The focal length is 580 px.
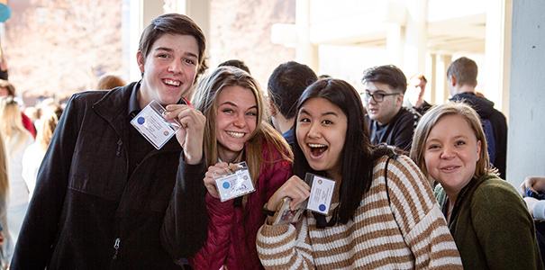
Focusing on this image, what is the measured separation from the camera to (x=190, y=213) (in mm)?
2002

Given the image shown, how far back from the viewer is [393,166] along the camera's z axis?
6.86 ft

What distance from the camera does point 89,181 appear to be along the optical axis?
6.91ft

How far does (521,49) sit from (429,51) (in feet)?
45.9

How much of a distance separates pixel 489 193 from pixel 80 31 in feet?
35.3

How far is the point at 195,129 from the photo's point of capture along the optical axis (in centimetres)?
199

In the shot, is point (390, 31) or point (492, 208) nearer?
point (492, 208)

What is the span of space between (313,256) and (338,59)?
12.6 meters

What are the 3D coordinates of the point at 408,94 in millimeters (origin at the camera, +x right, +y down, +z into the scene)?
(1382, -407, 5891)

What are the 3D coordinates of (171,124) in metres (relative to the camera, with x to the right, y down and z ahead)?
(-0.36, -0.04, 2.05)

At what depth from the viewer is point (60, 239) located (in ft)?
7.07

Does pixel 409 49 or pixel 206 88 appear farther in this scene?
pixel 409 49

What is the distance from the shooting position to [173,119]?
2.04 metres

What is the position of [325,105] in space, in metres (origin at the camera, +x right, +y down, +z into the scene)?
(0.20, -0.11, 2.14)

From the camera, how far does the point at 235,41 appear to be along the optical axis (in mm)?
8227

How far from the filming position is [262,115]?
2270 mm

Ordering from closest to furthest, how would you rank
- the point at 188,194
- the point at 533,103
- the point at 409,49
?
the point at 188,194, the point at 533,103, the point at 409,49

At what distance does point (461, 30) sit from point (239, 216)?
11.7m

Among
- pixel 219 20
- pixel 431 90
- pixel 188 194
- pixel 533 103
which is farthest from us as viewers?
pixel 431 90

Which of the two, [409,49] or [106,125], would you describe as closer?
[106,125]

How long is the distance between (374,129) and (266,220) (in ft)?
8.02

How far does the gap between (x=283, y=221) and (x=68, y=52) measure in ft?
34.8

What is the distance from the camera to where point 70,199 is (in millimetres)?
2125
